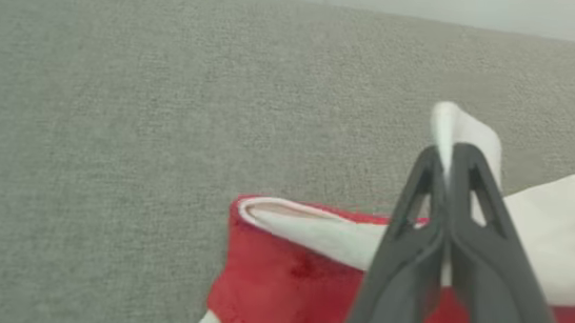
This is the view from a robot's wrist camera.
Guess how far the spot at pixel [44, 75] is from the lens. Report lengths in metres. 0.252 m.
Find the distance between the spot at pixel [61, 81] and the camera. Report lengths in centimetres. 25.0 cm.
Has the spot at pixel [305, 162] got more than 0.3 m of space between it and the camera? No.
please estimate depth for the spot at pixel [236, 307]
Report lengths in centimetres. 17.4 cm.
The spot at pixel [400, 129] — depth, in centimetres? 25.2 cm.
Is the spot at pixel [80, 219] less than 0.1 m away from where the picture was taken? No.
